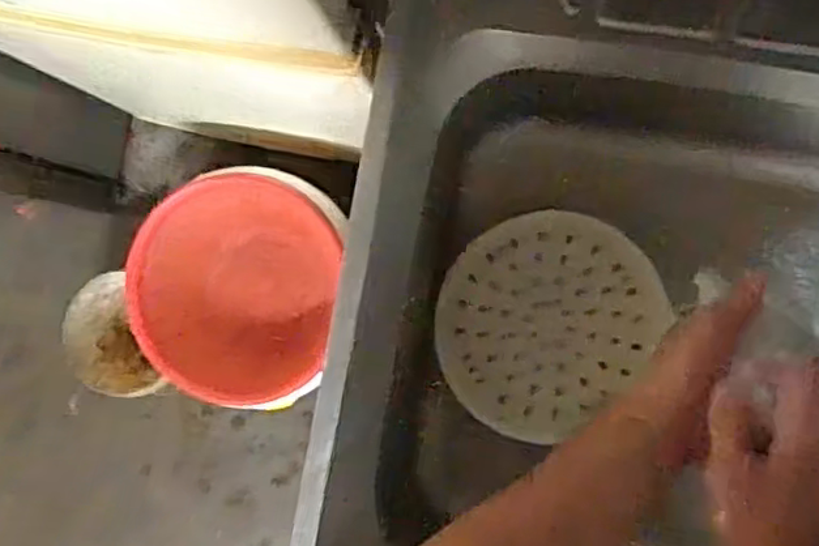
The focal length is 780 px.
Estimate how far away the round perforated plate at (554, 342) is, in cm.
77.4
